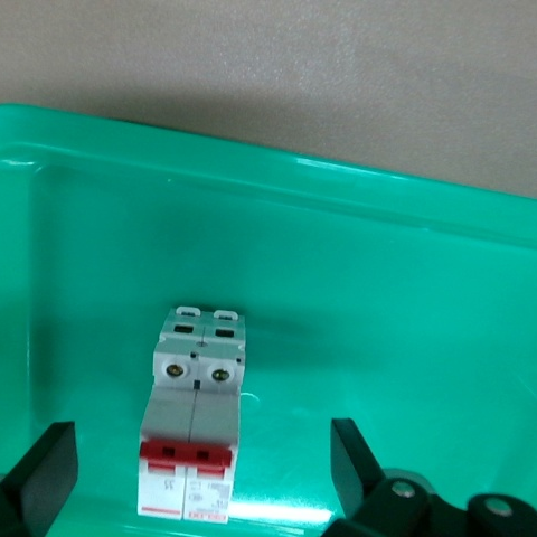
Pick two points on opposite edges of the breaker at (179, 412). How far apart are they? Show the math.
Actual size ≈ 3.5 cm
Opposite edges: (145, 409), (238, 418)
Size in pixels = sqrt((238 - 145)^2 + (418 - 409)^2) = 93 px
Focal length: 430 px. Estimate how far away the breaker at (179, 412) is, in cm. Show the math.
Depth = focal length * actual size / size in pixels = 430 * 3.5 / 93 = 16.2 cm
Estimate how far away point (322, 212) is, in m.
0.19
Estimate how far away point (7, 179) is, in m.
0.17
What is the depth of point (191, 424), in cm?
15.6
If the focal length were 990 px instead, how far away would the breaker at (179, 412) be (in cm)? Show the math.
Depth = focal length * actual size / size in pixels = 990 * 3.5 / 93 = 37.3 cm
